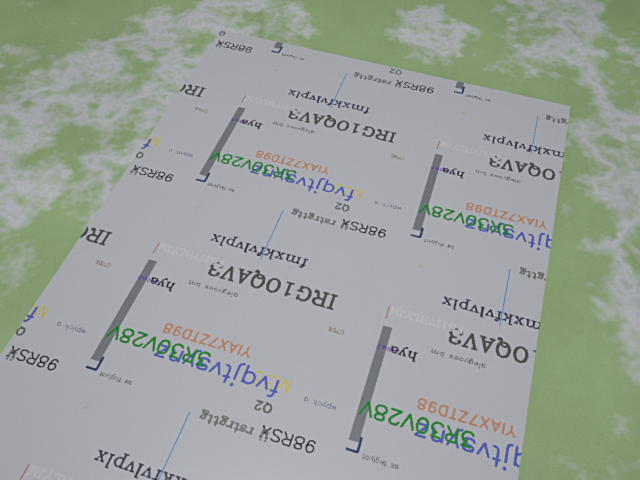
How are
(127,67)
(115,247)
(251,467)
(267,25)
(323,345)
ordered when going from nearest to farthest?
(251,467), (323,345), (115,247), (127,67), (267,25)

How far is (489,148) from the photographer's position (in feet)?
1.220

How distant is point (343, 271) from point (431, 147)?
9.5 centimetres

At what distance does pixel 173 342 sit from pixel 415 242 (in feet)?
0.393

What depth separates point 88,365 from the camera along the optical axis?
286 millimetres

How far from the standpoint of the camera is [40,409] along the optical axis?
27.4 centimetres

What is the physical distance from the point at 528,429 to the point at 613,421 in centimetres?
3.5

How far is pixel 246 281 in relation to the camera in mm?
314

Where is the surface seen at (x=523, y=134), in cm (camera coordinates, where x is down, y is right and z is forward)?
(-5.7, 11.0, 37.9)

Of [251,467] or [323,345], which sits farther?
[323,345]

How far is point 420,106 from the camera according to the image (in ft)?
1.282

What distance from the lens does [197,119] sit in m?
0.379

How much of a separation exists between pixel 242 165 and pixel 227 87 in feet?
0.203

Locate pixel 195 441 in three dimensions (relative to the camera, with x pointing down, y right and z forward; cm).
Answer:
(7.7, -4.7, 26.8)

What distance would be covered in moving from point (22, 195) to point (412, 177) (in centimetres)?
19.2

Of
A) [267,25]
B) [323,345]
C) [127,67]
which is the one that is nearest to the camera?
[323,345]

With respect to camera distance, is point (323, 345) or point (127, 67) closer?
point (323, 345)

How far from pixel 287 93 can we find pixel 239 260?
0.118 metres

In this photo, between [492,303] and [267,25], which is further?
[267,25]

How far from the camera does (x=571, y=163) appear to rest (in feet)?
1.204

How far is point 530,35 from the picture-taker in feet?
1.428

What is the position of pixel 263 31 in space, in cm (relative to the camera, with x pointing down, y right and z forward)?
(-12.7, -3.4, 43.0)

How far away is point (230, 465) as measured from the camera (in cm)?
26.3
